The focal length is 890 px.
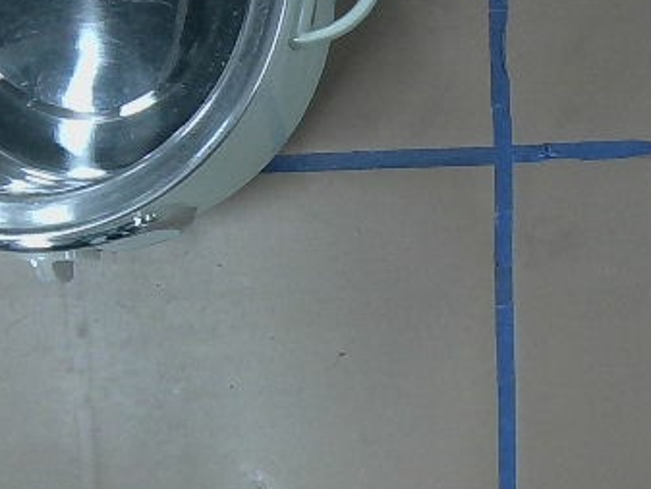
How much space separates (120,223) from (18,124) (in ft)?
0.382

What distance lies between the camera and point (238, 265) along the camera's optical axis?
0.512 metres

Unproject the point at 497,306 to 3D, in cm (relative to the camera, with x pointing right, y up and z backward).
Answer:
(9.7, -3.5, -49.5)

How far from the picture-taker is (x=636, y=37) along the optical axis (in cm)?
46.9

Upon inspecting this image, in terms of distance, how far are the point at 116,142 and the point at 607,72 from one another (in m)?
0.260

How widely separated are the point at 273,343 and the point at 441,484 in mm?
127

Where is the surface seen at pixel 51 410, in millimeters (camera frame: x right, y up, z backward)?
(-160, -98, -537)

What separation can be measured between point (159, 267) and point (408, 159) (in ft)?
0.507

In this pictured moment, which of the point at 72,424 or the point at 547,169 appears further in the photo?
the point at 72,424

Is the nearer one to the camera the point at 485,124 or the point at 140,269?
the point at 485,124

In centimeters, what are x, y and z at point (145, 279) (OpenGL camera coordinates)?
(-10.2, -2.0, -52.0)

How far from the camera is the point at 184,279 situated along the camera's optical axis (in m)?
0.517

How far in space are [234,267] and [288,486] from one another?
0.132 meters

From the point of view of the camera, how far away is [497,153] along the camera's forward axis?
1.594ft

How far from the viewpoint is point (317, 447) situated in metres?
0.517

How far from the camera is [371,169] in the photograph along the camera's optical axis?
0.496 meters

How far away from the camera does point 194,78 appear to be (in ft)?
1.492

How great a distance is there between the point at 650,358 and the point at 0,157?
1.170 ft

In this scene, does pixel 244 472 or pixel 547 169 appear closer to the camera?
pixel 547 169

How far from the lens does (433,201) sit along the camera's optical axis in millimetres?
494

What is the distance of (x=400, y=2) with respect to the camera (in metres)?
0.485
